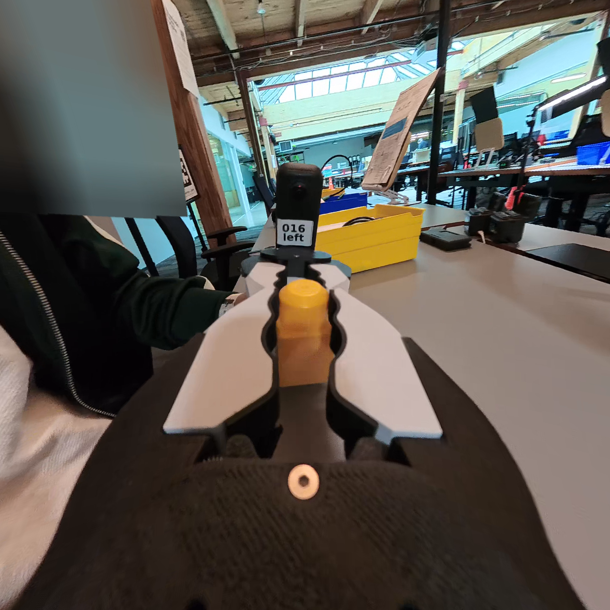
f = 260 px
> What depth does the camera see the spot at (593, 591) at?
Roughly 12.3 centimetres.
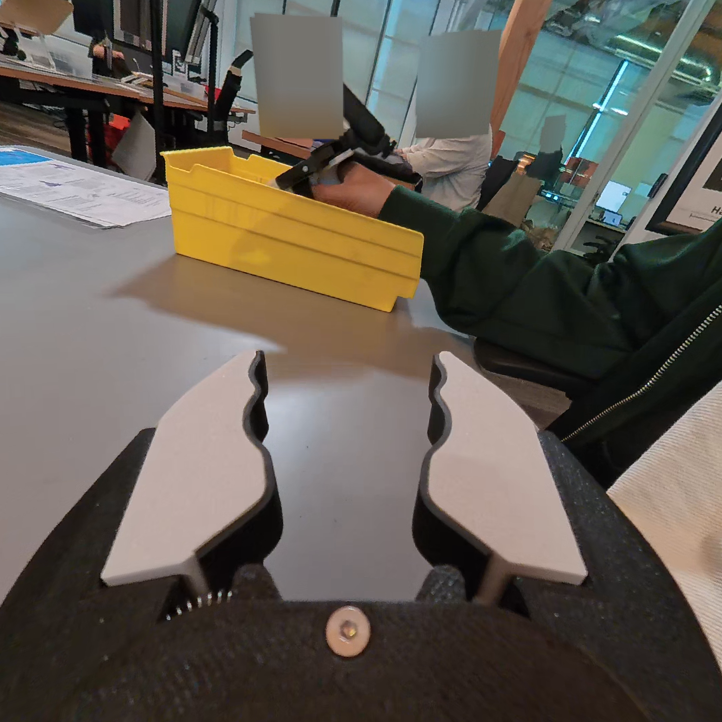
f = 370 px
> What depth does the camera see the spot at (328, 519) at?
Roughly 19.8 centimetres.
